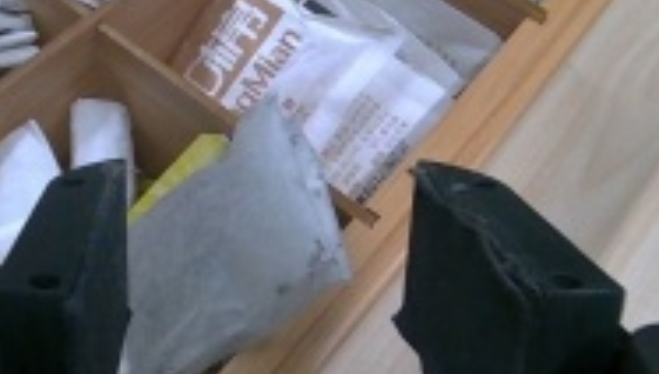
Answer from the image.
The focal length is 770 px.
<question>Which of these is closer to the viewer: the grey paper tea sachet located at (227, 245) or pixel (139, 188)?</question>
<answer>the grey paper tea sachet located at (227, 245)</answer>
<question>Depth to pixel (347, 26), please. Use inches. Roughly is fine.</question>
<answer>7 in</answer>
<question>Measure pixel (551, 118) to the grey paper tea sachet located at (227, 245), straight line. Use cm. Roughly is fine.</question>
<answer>17 cm</answer>
